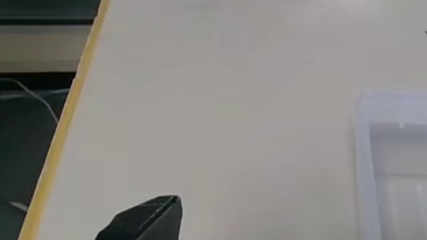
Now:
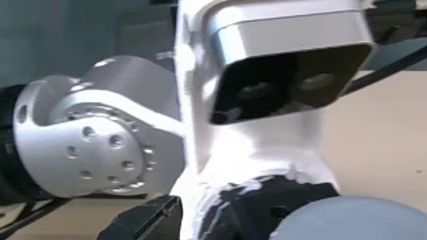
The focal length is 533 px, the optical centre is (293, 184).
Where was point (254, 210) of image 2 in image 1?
out of view
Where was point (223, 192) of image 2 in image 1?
out of view
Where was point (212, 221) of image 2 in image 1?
out of view
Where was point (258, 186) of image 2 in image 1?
out of view
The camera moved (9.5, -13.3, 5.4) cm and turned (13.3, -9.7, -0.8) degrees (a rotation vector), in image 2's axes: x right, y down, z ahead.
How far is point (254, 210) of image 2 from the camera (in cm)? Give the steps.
Same point in image 1: out of view, so can't triangulate
Depth: about 15.4 cm
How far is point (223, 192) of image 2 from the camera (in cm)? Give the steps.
Same point in image 1: out of view, so can't triangulate
Depth: about 16.6 cm
